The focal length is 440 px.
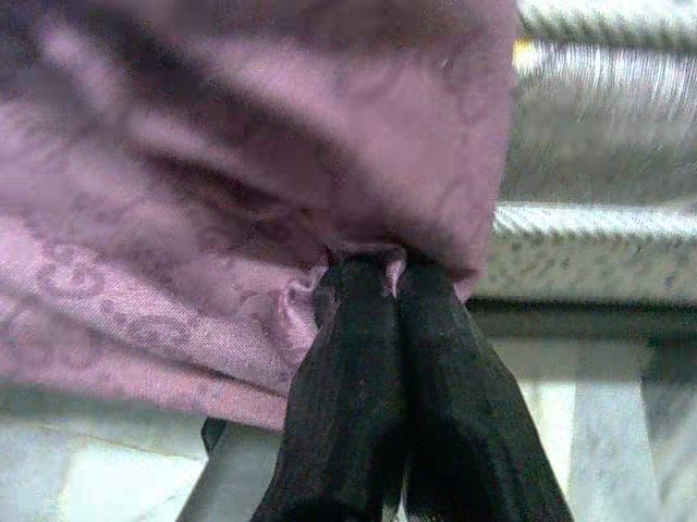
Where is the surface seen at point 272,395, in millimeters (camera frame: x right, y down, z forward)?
(-18, 33, 106)

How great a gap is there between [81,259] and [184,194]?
2.7 cm

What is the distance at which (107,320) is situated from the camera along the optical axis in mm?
95

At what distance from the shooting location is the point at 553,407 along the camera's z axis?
20.76 inches

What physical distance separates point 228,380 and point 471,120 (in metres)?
0.078

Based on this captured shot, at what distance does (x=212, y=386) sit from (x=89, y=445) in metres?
0.488

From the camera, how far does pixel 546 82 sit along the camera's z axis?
0.127 m

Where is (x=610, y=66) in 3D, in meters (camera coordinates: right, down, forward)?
(0.081, -0.058, 0.137)

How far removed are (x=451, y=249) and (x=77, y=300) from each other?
0.259 feet

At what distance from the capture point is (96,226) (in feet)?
0.320

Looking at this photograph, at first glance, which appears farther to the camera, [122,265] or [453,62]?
[122,265]

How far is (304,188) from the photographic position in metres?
0.087

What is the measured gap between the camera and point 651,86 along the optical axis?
145 millimetres

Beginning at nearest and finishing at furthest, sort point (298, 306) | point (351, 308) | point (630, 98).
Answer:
point (351, 308) < point (298, 306) < point (630, 98)

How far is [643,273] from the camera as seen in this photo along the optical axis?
0.246m

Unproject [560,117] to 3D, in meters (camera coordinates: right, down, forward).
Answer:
(0.069, -0.044, 0.143)

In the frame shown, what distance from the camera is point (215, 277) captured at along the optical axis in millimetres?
100

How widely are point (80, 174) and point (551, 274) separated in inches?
9.07

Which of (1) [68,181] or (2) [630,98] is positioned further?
(2) [630,98]

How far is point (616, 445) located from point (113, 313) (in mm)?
597

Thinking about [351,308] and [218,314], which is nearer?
[351,308]

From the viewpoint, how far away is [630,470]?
0.511 metres

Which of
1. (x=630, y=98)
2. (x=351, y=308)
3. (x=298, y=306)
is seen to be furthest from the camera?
(x=630, y=98)
